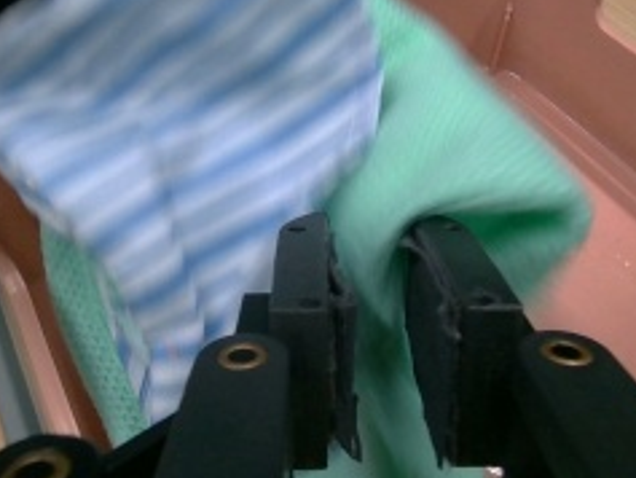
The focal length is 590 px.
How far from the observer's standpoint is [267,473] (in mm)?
52

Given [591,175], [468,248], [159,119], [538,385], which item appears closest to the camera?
[538,385]

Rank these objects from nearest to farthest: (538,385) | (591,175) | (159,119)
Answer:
(538,385) → (159,119) → (591,175)

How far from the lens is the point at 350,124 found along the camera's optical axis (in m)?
0.111

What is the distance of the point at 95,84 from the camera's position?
0.366ft

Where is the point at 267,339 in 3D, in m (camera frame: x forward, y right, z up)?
(0.069, -0.006, -0.012)

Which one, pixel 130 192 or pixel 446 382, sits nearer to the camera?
pixel 446 382

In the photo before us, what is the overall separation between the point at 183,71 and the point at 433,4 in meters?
0.194

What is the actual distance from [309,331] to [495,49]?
0.277 metres

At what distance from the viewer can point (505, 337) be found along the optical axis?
71 mm

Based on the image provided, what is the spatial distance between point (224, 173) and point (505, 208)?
0.051 metres

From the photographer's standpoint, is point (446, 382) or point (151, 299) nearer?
point (446, 382)

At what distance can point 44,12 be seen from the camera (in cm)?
11.4

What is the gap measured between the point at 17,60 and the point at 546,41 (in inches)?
9.75

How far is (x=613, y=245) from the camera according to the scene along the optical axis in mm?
252

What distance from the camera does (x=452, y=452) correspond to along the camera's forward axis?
0.075m

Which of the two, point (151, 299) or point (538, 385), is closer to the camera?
point (538, 385)

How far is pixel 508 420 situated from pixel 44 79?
4.16 inches

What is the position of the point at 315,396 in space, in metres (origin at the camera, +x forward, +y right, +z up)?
(0.073, 0.000, -0.019)

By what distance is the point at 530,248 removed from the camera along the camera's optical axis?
0.111 meters

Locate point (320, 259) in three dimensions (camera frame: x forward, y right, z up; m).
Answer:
(0.084, 0.000, -0.003)

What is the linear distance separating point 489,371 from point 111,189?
0.068 metres

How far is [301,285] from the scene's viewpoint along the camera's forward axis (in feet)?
0.253
